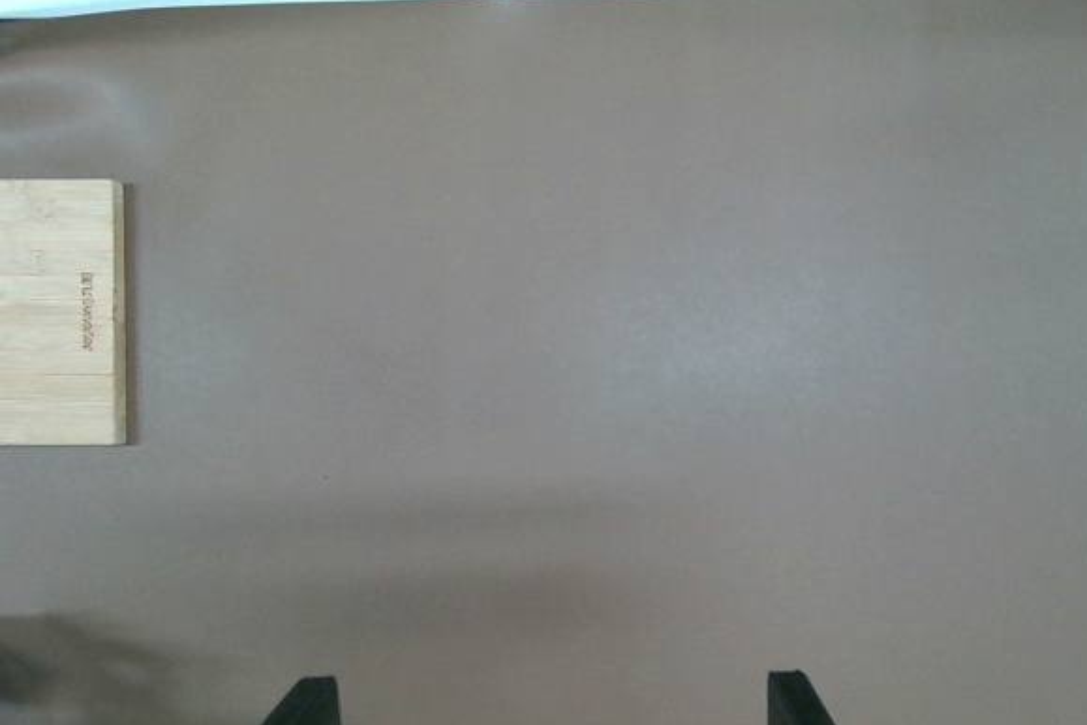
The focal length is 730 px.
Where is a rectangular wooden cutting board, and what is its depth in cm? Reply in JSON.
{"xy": [61, 226], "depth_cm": 63.8}
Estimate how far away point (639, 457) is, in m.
0.645
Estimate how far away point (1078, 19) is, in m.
0.623
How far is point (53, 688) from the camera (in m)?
0.665
